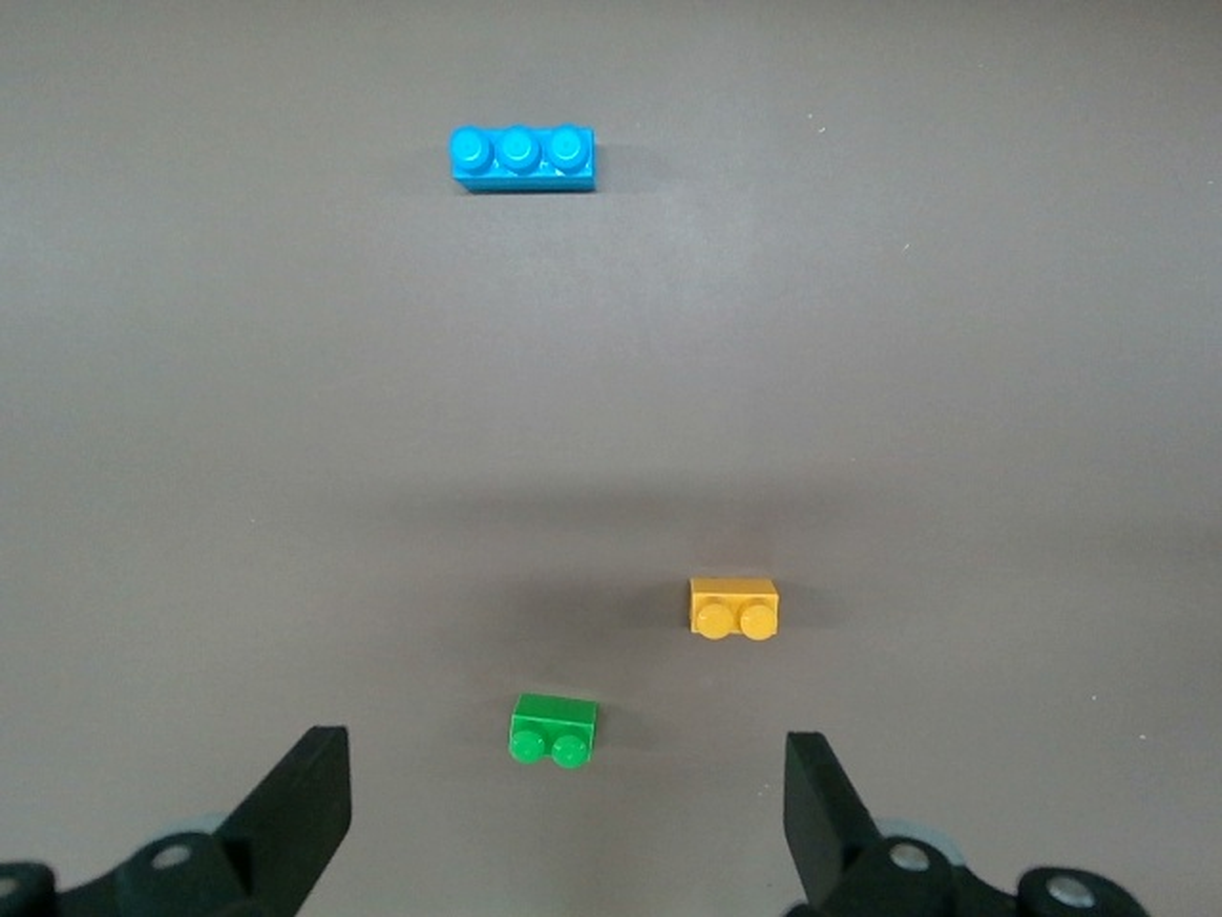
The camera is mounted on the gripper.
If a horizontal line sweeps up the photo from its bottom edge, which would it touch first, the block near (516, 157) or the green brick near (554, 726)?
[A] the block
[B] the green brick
[B]
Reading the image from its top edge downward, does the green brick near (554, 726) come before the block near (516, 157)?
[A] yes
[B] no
[B]
